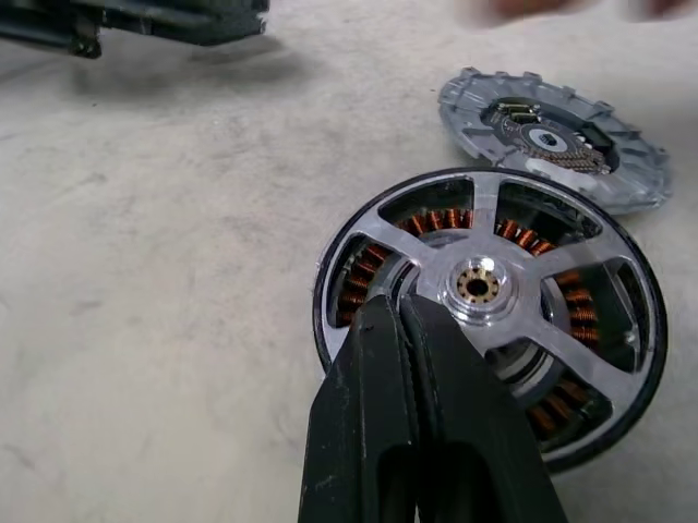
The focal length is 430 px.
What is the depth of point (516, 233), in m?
0.14
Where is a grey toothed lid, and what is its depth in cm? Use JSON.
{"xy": [557, 137], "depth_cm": 16.7}
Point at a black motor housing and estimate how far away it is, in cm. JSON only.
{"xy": [327, 284], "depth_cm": 12.4}
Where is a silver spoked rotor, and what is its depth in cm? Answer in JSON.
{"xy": [480, 284], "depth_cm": 12.3}
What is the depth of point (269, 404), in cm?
13.6
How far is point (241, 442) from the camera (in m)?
0.13
